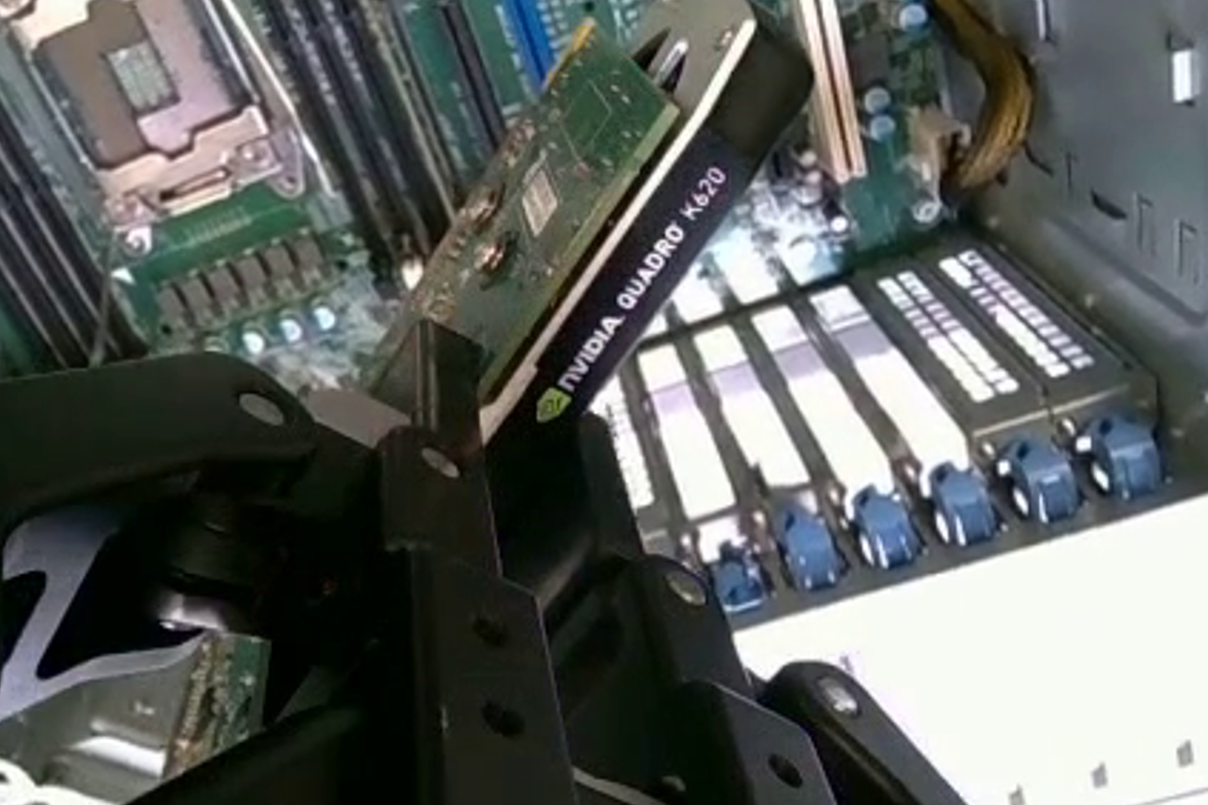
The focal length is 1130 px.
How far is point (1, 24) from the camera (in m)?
0.335
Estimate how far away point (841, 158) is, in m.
0.348
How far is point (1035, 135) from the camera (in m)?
0.317
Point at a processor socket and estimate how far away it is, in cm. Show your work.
Location: (129, 32)
Endpoints: (53, 107), (240, 15)
Apparent size = √((240 − 53)² + (107 − 15)²) = 208 px
Real size ≈ 6.5 cm
Depth = focal length × real size / apparent size = 1130 × 6.5 / 208 = 35.3 cm
